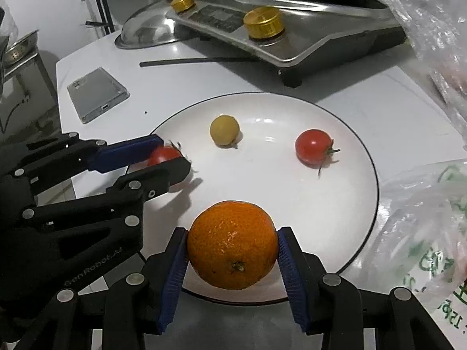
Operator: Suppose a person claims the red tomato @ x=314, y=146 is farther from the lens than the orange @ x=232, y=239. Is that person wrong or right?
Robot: right
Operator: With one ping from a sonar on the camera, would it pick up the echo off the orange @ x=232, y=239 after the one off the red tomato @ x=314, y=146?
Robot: no
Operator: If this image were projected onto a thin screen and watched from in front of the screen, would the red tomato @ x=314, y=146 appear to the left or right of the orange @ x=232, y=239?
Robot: right
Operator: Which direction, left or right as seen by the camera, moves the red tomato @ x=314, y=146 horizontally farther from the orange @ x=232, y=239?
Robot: right
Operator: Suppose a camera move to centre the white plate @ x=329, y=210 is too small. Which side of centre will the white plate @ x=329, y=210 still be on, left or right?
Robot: right
